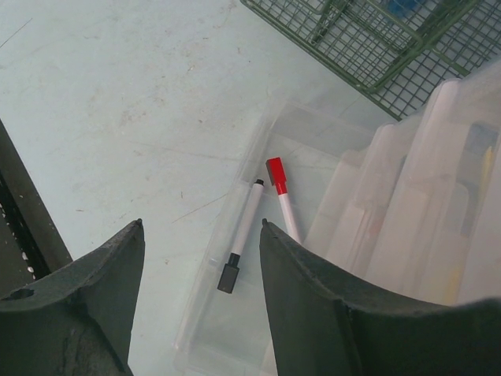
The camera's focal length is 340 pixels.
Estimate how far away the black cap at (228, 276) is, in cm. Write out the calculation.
Real size ~ 3.3 cm
Opposite edges: (224, 291), (236, 254)
Size in pixels = sqrt((236 - 224)**2 + (291 - 254)**2) = 39 px
Depth = focal length * real size / size in pixels = 340 * 3.3 / 39 = 28.8 cm
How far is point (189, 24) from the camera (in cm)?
35.8
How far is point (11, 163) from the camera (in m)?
0.320
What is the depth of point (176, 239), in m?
0.312
